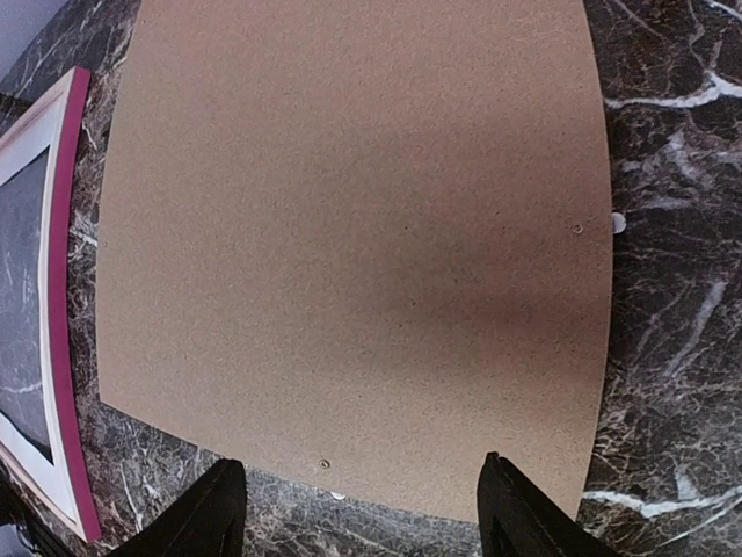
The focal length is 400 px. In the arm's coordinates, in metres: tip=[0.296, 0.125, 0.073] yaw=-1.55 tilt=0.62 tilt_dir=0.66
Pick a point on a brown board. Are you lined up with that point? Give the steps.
Brown board: at (354, 261)
Going straight down, the gripper lands at: (422, 417)
Offset right in the image ≈ -0.029 m
Offset up in the image ≈ 0.062 m
Image right, in the arm's axes = (cos(yaw), sin(yaw)) = (cos(-1.55), sin(-1.55)) = (0.021, -1.000)
Image up, in the arm's axes = (-sin(yaw), cos(yaw)) = (1.000, 0.021)
Move = offset right * image right + offset up * image up = -0.029 * (0.021, -1.000) + 0.062 * (1.000, 0.021) = (0.061, 0.030) m
New position = tip + move = (0.296, 0.125) + (0.061, 0.030) = (0.357, 0.155) m
Distance to move = sqrt(0.061^2 + 0.030^2) = 0.068 m
Lined up (within 0.02 m)? 0.068 >= 0.02, so no
